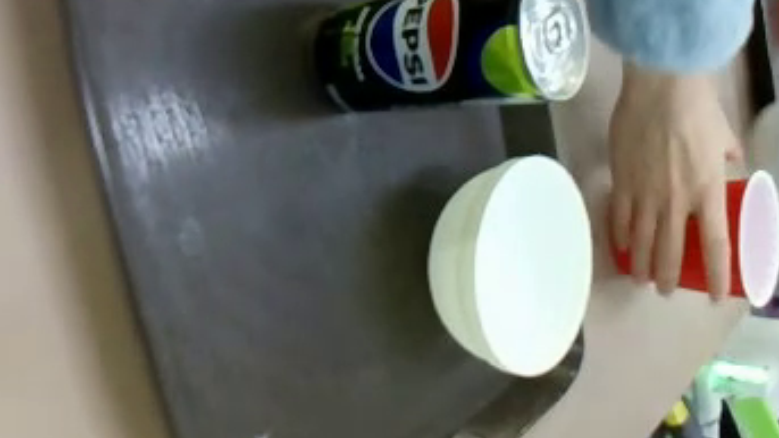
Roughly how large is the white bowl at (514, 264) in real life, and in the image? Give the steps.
Actual size ≈ 10.6 cm
Edge pixels: (511, 159), (511, 375)
Size in pixels = 375 − 159 = 216 px
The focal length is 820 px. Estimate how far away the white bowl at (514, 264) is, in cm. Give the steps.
Distance = focal length × actual size ÷ size in pixels = 820 × 10.6 ÷ 216 = 40.2 cm
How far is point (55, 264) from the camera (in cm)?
26.7
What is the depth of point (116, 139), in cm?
28.8
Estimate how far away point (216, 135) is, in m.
0.324
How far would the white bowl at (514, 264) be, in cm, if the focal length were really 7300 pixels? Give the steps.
Distance = focal length × actual size ÷ size in pixels = 7300 × 10.6 ÷ 216 = 358.2 cm
